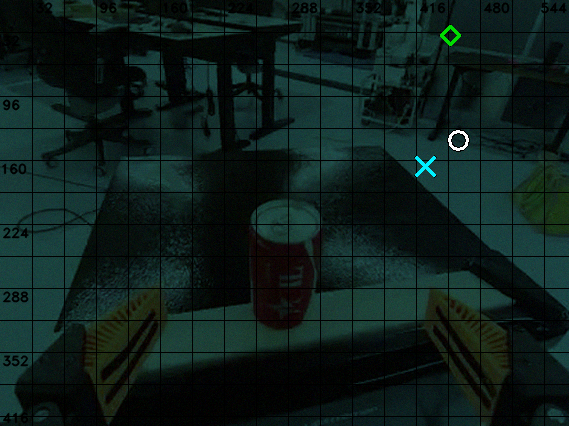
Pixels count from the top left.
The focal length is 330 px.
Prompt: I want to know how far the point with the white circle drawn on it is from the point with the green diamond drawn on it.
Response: The straight-line distance between the point with the white circle drawn on it and the point with the green diamond drawn on it is 3.1 ft.

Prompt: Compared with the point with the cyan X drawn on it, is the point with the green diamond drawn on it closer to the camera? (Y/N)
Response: N

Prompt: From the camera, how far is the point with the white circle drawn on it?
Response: The depth at the point with the white circle drawn on it is 9.7 ft.

